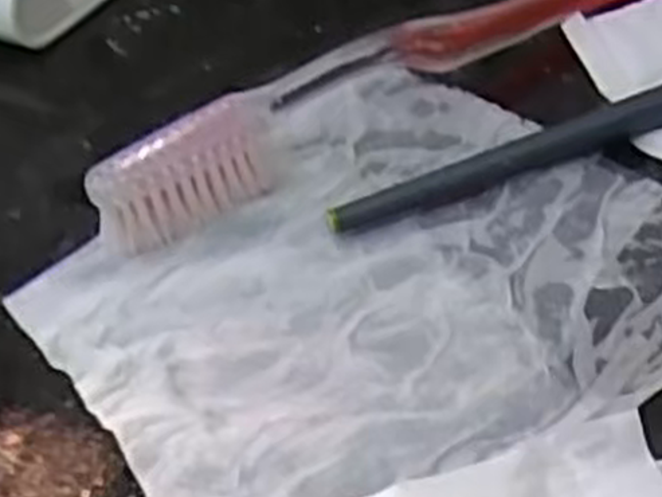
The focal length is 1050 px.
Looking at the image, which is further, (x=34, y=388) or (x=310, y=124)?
(x=310, y=124)

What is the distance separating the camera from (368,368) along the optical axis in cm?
18.4

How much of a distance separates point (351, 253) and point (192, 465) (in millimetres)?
51

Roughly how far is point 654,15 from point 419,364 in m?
0.11

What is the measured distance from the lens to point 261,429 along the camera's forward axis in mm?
178

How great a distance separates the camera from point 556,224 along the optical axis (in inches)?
7.92

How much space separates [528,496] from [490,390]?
0.98 inches

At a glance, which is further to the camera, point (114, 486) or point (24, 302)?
point (24, 302)

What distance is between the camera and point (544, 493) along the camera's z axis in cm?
15.6

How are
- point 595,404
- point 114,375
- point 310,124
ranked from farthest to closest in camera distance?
point 310,124
point 114,375
point 595,404

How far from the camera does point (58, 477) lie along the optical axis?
0.587 ft

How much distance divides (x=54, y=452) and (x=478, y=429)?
0.229 ft

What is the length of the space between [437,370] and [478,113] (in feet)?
0.23

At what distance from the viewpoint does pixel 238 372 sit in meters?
0.19

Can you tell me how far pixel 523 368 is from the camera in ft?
0.58

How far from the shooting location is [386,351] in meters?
0.19

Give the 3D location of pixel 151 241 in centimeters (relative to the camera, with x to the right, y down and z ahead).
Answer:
(-3.5, -0.2, 21.1)

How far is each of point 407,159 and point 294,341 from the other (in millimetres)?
52

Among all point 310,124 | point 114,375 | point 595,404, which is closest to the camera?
point 595,404

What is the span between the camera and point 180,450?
17.8 centimetres

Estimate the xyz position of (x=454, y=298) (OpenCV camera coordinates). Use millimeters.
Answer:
(23, 9, 192)

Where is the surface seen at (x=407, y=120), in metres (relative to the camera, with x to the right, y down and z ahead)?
(0.017, -0.028, 0.231)

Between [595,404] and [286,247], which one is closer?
[595,404]
